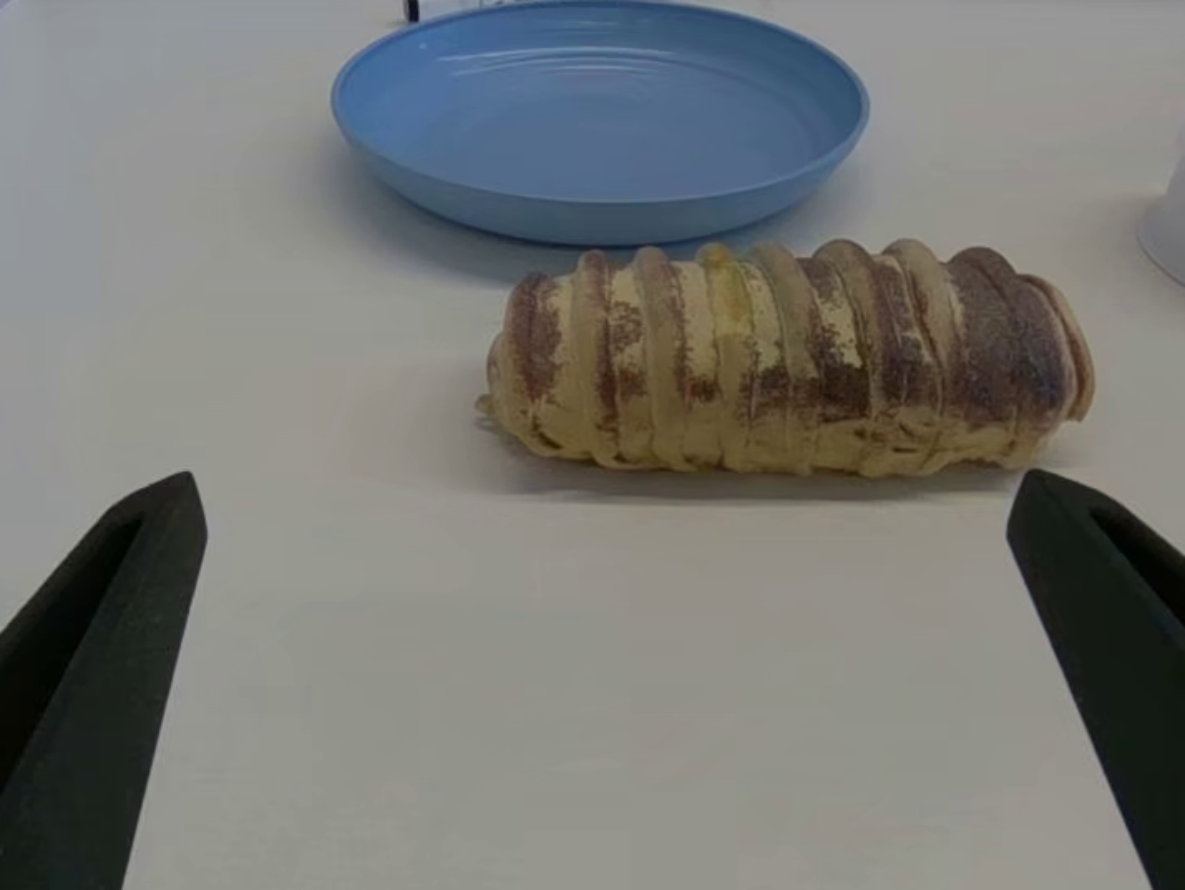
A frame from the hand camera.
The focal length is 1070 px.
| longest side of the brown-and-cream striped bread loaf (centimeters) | 14.9 |
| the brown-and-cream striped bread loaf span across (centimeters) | 5.8 |
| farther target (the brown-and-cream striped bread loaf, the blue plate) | blue plate |
